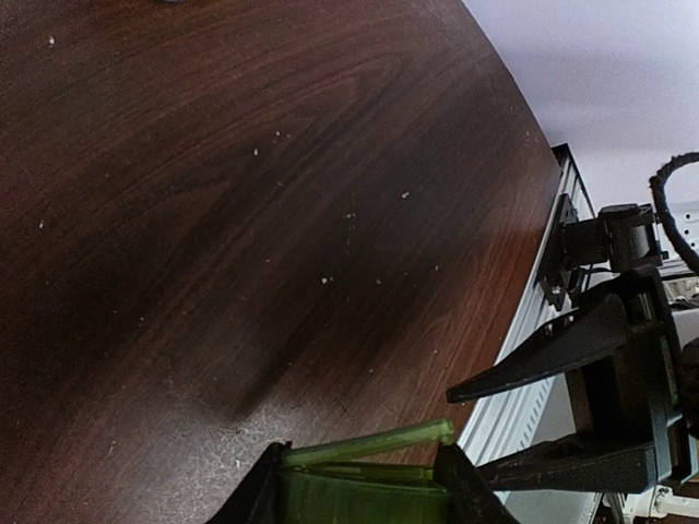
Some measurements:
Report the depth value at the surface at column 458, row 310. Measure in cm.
Estimated at 30.6cm.

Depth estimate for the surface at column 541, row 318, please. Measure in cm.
The surface at column 541, row 318 sits about 40.7cm away.

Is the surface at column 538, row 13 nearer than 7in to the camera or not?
No

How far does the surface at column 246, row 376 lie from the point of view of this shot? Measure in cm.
Estimated at 18.9cm.

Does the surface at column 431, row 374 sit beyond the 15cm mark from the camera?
Yes

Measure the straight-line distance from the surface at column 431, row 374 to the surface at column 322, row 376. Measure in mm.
My estimate is 100mm.

